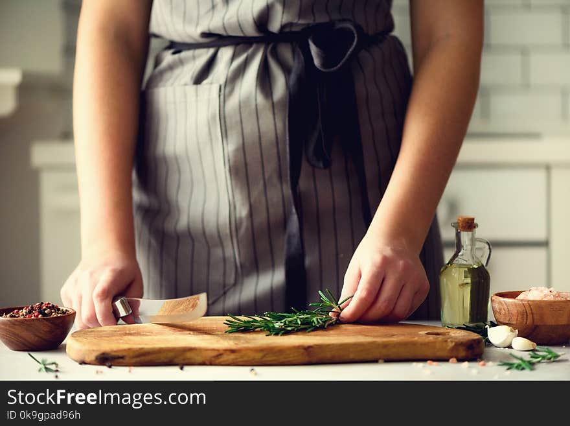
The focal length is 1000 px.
Question: Estimate the true distance between the black apron tie at (313, 118) and the rosemary sprig at (291, 319). (in feet) Roughly is fine. Number only.
Answer: 1

Question: Could you estimate how far the black apron tie at (313, 118) is from the camera (feet)? Roughly is fine. Number only.
Answer: 4

Question: Need depth of the rosemary sprig at (291, 319) from the camera. (in feet) Roughly is fine. Number only.
Answer: 4

Question: Please tell me the depth of the knife at (162, 308) as seen from the camera. (in feet) Roughly is fine. Number only.
Answer: 4

